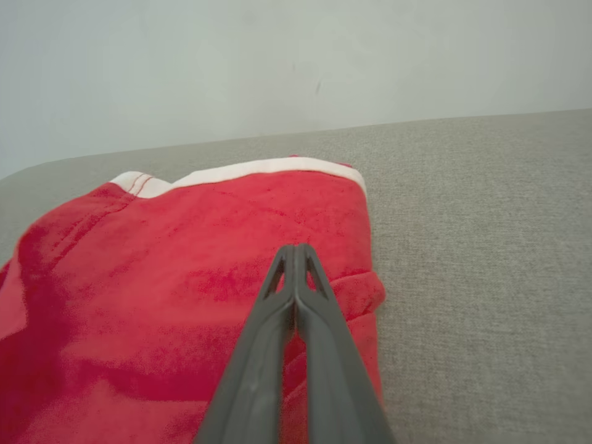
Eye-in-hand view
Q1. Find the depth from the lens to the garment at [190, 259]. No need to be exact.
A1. Close to 15 cm.

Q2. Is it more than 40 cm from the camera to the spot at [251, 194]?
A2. No

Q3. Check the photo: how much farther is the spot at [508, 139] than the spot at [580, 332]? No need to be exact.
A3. The spot at [508, 139] is 13 cm farther back.

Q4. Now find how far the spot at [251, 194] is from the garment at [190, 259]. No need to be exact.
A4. The distance is about 5 cm.

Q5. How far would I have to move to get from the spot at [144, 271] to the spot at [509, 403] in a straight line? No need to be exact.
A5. Just about 17 cm.

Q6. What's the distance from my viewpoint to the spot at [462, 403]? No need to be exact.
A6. About 11 cm from the camera.

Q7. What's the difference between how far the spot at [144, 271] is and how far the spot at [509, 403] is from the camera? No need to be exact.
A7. The spot at [144, 271] sits 5 cm further back.

